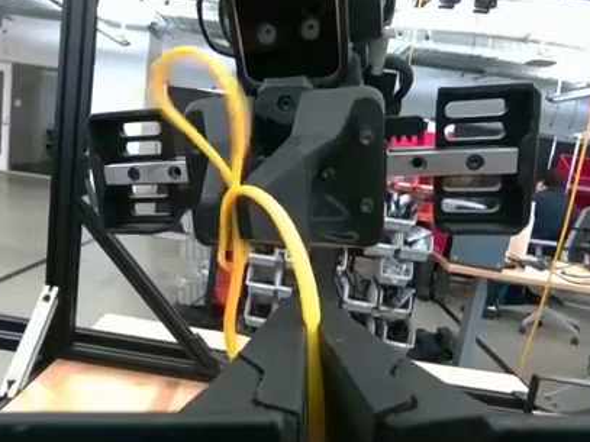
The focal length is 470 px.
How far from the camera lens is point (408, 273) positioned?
2315mm

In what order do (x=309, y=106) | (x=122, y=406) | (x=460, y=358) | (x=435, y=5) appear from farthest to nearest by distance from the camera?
(x=435, y=5)
(x=460, y=358)
(x=122, y=406)
(x=309, y=106)

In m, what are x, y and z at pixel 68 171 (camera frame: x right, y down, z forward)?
(-0.303, -0.066, 0.604)

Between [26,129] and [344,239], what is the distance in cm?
546.0

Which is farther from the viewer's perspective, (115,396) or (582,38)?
(582,38)

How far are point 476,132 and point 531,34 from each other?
4808 millimetres

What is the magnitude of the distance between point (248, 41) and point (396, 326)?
7.732ft

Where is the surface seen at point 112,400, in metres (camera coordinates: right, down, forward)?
(-0.233, 0.228, 0.569)

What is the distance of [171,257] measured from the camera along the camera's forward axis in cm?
368.7

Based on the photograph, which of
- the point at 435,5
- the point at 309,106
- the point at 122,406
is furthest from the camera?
the point at 435,5

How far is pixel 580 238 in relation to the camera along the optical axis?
2.521 metres

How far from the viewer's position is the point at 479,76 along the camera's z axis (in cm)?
458.9

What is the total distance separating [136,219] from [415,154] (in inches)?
5.11

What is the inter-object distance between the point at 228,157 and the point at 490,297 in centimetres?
262.5

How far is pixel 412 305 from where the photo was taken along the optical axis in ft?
7.752

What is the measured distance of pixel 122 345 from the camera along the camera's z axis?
0.684 metres

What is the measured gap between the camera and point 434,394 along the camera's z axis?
63 mm

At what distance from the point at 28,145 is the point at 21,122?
246 millimetres

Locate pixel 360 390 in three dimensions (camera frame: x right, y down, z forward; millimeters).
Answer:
(9, 24, 65)

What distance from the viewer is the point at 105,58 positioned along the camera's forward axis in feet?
14.877

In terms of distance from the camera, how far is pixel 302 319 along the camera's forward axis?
0.090 metres

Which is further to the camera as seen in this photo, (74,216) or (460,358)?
(460,358)

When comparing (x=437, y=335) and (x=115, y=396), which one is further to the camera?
(x=437, y=335)
